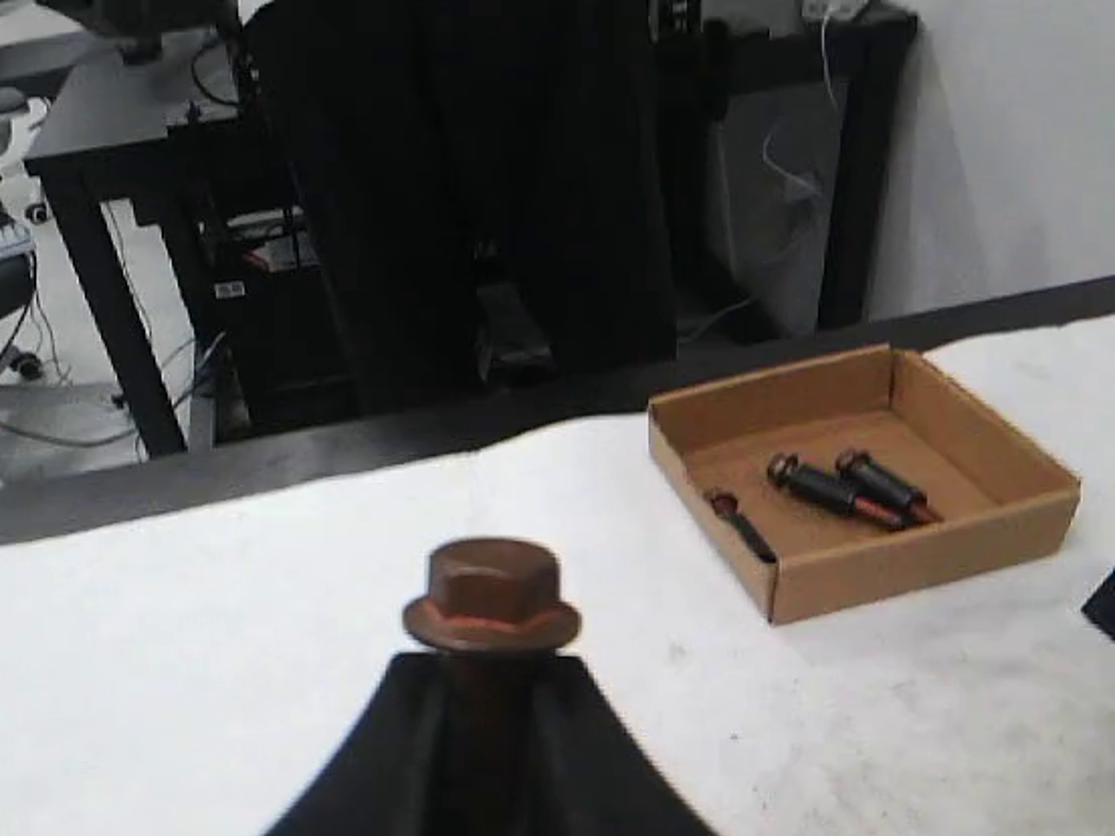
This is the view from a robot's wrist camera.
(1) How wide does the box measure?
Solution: The estimated width of the box is 0.168 m.
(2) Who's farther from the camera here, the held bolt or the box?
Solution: Between the held bolt and the box, the more distant from the lens is the box.
